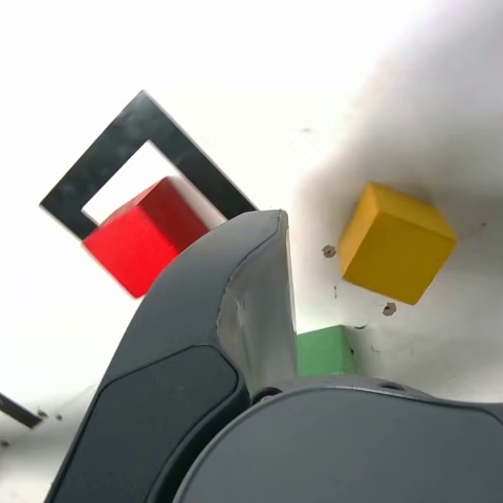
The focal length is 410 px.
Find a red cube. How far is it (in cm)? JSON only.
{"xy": [146, 235], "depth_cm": 19.4}
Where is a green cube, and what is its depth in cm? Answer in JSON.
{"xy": [326, 350], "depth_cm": 24.6}
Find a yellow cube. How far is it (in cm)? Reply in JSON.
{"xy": [397, 243], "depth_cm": 18.5}
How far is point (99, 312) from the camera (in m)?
0.27
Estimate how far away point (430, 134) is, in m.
0.20
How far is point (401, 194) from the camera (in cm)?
21.4
